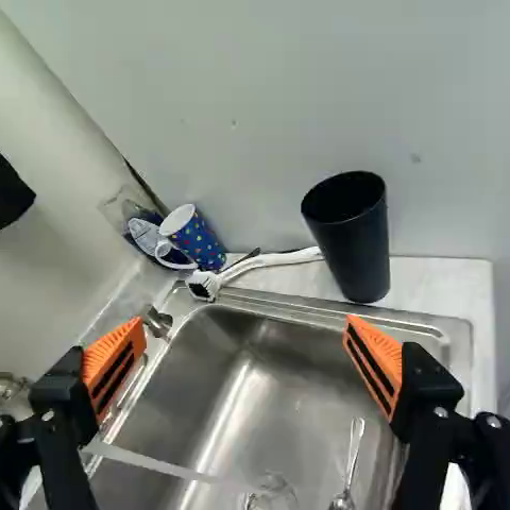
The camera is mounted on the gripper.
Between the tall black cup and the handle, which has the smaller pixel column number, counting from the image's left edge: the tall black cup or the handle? The handle.
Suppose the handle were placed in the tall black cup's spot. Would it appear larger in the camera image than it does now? Yes.
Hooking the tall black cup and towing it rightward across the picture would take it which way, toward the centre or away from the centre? Away from the centre.
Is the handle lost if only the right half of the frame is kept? Yes.
